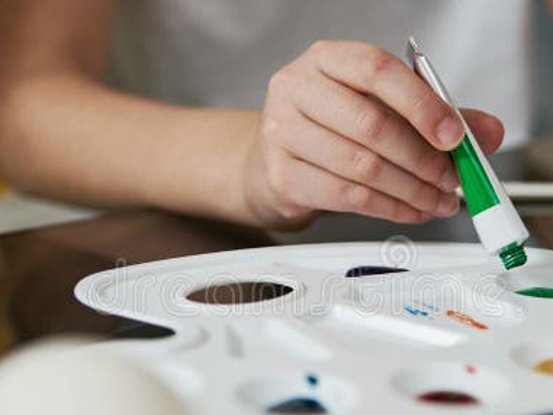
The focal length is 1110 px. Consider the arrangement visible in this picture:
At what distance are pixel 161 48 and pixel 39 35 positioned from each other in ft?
0.57

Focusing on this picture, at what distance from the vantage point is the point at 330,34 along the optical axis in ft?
3.09

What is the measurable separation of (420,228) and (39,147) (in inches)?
10.5

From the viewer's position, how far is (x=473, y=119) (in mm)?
560

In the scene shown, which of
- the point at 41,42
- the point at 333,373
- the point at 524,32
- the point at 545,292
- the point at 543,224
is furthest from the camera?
the point at 524,32

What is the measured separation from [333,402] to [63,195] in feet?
1.38

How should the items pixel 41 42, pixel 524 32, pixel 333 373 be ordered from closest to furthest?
pixel 333 373 < pixel 41 42 < pixel 524 32

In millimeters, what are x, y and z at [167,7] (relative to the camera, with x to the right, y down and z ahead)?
(-87, -160, 905)

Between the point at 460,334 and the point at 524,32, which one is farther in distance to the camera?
the point at 524,32

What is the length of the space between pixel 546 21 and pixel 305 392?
1795 mm

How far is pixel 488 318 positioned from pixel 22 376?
0.24 metres

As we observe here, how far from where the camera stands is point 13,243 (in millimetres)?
586

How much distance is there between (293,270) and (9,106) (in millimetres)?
310

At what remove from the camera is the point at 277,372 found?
1.29ft

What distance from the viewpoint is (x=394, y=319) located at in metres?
0.45

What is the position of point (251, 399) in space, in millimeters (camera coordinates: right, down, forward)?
(-9, 67, 381)

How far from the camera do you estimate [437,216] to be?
1.91 feet

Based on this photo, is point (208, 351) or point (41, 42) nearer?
point (208, 351)

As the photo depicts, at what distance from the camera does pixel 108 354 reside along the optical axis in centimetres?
28

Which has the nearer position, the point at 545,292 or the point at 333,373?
the point at 333,373

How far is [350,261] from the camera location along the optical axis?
1.78 ft

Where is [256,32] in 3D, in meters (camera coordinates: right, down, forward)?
(-0.02, -0.14, 0.92)

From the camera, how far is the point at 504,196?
51 centimetres
